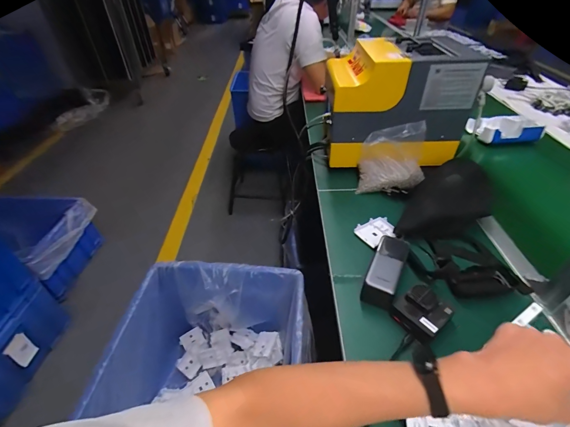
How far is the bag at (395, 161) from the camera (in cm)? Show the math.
Opposite edges: (390, 127), (390, 190)
True size: about 15.9 cm
Size in pixels = 190 - 127 = 63 px
Focal length: about 300 px
Distance from the camera = focal length * true size / size in pixels = 300 * 15.9 / 63 = 75.7 cm
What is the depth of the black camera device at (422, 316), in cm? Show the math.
Opposite edges: (398, 296), (437, 334)
True size: about 8.9 cm
Size in pixels = sqrt((437 - 398)^2 + (334 - 296)^2) = 54 px
Distance from the camera = focal length * true size / size in pixels = 300 * 8.9 / 54 = 49.4 cm
